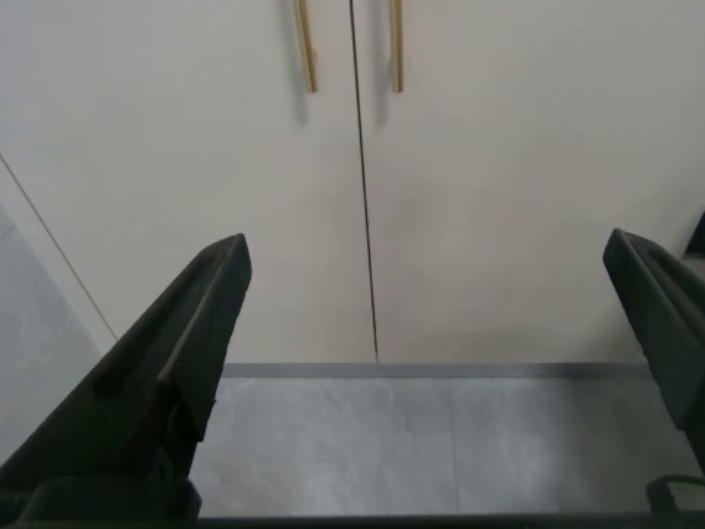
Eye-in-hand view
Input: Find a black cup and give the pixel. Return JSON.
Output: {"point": null}
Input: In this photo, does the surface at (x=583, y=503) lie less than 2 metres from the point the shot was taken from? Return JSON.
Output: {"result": true}
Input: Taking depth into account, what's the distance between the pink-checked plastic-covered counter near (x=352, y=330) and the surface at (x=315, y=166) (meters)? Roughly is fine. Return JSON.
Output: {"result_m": null}
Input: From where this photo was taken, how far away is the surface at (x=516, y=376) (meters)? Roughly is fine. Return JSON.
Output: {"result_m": 0.89}
